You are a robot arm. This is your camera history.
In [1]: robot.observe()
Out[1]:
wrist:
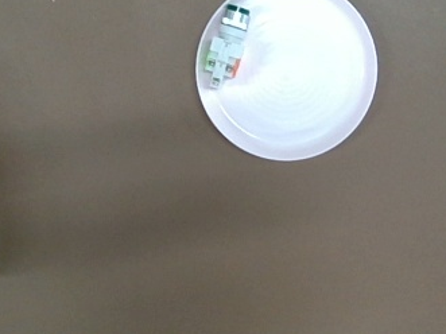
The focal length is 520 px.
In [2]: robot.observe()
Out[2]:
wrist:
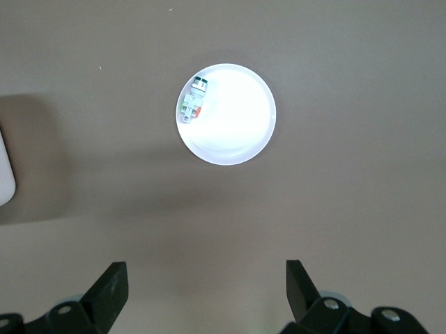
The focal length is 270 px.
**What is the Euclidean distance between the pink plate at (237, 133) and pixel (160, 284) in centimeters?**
~37.3 cm

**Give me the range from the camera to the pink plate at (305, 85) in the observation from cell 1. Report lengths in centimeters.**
~54.1 cm

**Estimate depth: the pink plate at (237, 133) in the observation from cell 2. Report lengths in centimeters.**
~51.6 cm

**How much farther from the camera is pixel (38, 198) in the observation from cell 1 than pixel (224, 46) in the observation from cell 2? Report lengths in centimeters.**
11.4 cm

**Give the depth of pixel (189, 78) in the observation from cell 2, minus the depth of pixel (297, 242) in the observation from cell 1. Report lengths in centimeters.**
-8.3 cm

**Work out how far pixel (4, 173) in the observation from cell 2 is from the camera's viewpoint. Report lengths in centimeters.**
~51.5 cm

